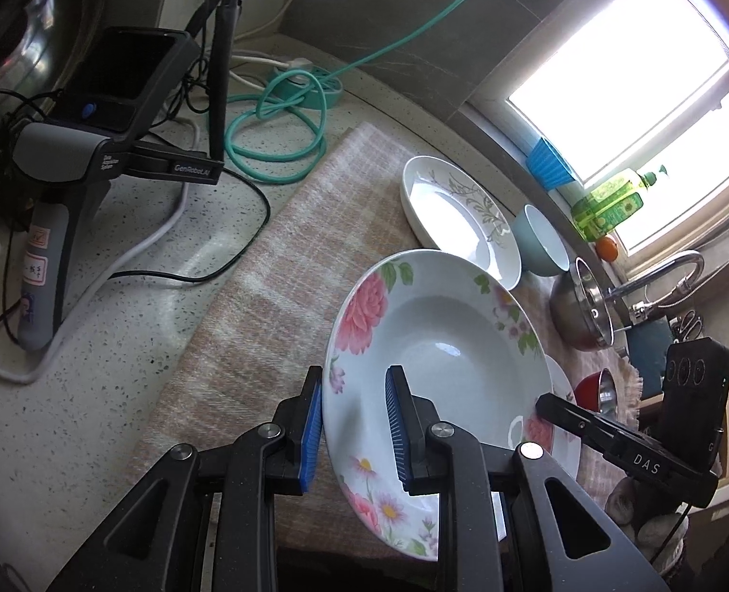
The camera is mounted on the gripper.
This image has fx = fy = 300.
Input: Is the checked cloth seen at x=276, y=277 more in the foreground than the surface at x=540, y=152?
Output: Yep.
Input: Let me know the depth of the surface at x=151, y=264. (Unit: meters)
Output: Approx. 0.180 m.
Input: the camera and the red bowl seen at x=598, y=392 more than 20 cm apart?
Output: Yep.
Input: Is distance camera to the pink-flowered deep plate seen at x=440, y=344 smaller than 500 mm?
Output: Yep.
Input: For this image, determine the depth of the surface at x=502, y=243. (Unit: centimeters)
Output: Approx. 34.6 cm.
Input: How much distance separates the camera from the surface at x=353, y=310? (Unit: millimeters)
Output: Approx. 133 mm.
